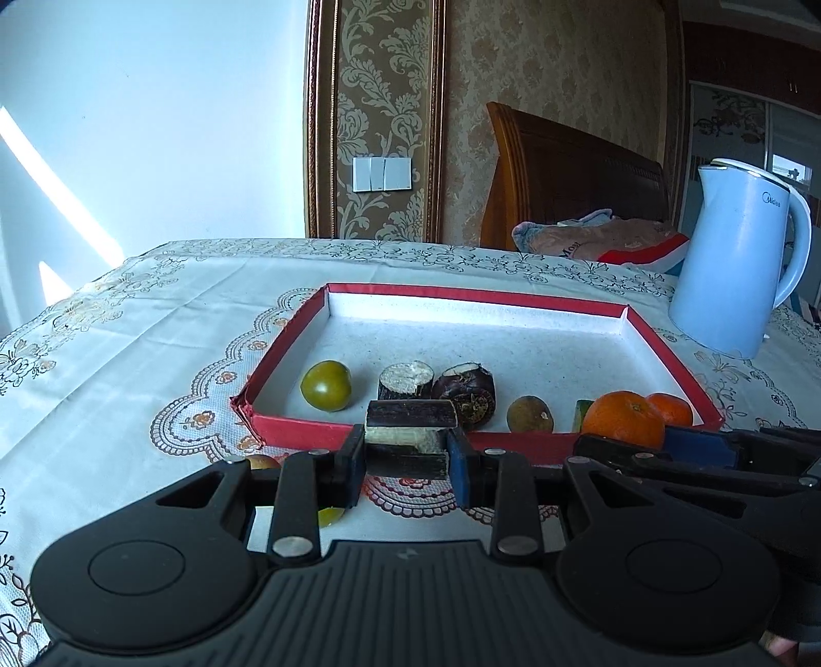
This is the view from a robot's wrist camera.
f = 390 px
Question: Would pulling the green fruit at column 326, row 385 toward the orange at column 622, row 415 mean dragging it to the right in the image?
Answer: yes

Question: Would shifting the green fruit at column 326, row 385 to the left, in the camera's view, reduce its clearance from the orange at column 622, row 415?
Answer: no

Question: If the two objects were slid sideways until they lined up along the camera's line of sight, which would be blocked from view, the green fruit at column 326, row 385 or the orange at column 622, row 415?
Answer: the green fruit

